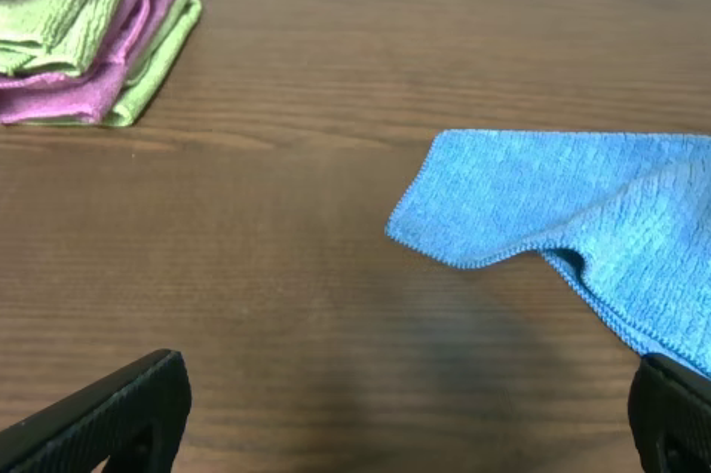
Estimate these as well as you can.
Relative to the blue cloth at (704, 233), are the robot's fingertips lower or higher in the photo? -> Lower
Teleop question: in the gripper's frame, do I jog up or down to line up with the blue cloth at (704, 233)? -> Down
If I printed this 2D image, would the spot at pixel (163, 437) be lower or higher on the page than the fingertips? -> Lower
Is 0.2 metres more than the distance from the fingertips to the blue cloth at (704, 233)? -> No
